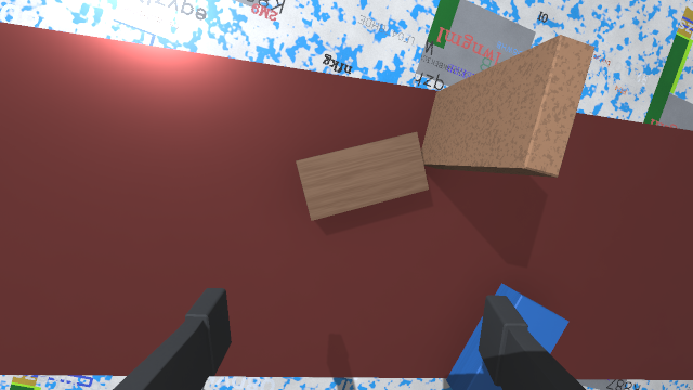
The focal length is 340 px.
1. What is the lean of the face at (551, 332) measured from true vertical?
90°
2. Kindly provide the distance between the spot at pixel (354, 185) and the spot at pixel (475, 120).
8.5 centimetres
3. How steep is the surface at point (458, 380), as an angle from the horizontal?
90°
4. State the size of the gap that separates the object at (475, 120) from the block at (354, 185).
0.5 centimetres
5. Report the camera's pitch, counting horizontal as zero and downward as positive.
79°
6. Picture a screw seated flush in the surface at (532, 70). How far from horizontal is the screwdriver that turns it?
0°
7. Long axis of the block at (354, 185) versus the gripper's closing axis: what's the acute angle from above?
14°
